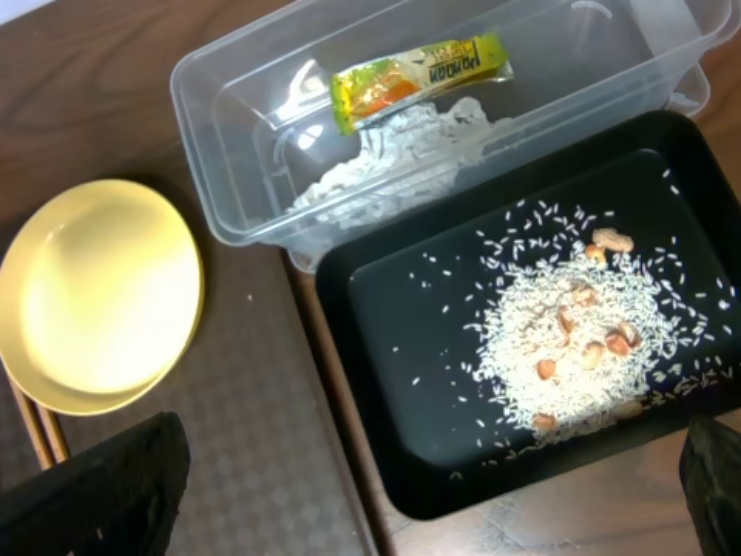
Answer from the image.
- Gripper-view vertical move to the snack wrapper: up
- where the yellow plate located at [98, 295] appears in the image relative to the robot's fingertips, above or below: above
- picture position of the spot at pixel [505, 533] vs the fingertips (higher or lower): lower
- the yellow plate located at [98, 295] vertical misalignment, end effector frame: down by 11.5 centimetres
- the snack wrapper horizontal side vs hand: left
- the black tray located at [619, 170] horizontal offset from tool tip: right by 13.6 centimetres
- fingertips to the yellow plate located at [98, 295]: 41.8 centimetres
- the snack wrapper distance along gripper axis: 31.9 centimetres
